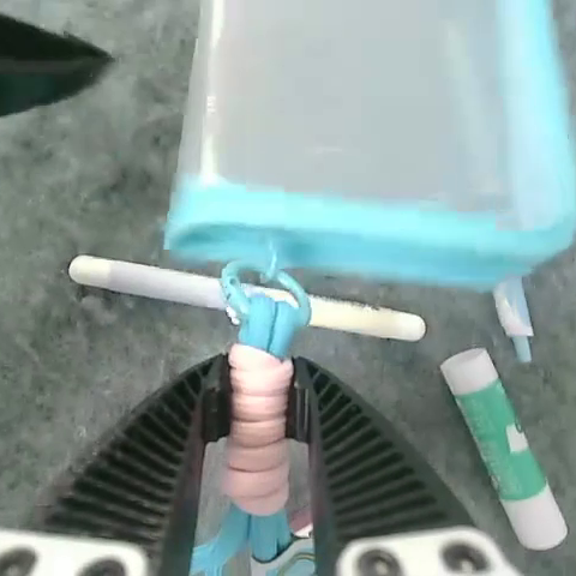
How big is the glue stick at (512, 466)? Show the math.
Real span ~ 8.2 cm
Edge pixels: (461, 352), (549, 547)
Span in pixels = sqrt((549 - 461)**2 + (547 - 352)**2) = 214 px
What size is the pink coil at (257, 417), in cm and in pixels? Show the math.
Real span ~ 4.1 cm
Edge pixels: (255, 514), (260, 350)
Span in pixels = sqrt((260 - 255)**2 + (514 - 350)**2) = 164 px
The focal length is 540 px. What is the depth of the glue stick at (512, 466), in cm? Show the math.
Depth = focal length * real span / span in pixels = 540 * 8.2 / 214 = 20.7 cm
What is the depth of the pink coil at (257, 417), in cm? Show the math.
Depth = focal length * real span / span in pixels = 540 * 4.1 / 164 = 13.5 cm
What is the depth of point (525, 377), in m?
0.235
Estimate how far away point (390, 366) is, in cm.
22.9
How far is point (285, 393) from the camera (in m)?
0.132
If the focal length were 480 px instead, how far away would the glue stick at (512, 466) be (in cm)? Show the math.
Depth = focal length * real span / span in pixels = 480 * 8.2 / 214 = 18.4 cm
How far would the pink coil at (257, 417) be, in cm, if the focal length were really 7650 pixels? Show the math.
Depth = focal length * real span / span in pixels = 7650 * 4.1 / 164 = 191.2 cm
